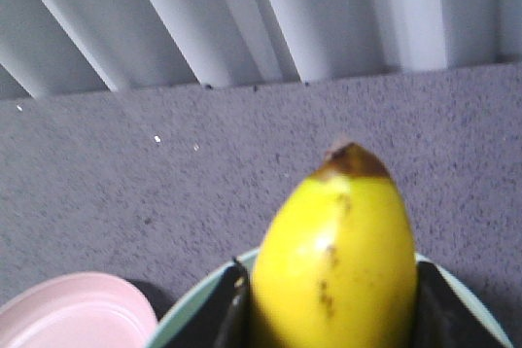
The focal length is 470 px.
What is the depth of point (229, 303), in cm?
9.0
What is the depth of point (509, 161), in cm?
38.0
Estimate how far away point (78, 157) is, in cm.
55.5
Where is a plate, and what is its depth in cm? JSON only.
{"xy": [74, 332], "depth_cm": 38.4}
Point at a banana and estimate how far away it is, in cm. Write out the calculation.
Position in the image: (333, 277)
Opposite edges: (251, 272), (415, 288)
Apparent size = sqrt((415 - 251)^2 + (288 - 272)^2) = 165 px
Physical size ≈ 3.3 cm
Distance from the camera = focal length * physical size / apparent size = 470 * 3.3 / 165 = 9.4 cm
